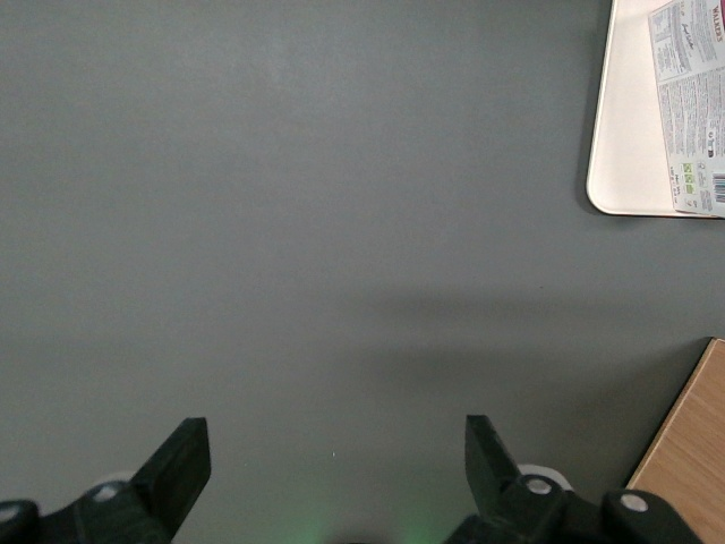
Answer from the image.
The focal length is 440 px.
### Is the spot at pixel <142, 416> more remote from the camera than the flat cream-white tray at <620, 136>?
Yes

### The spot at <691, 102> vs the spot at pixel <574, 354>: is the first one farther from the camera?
No

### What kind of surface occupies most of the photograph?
It is a plain, smooth grey surface.

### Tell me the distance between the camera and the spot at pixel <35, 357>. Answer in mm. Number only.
566

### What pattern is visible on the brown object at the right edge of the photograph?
It shows a wood-grain pattern.

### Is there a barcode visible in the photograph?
Yes, there is.

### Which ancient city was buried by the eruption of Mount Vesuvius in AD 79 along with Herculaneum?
Pompeii

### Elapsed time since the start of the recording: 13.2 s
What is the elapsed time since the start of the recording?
13.2 seconds

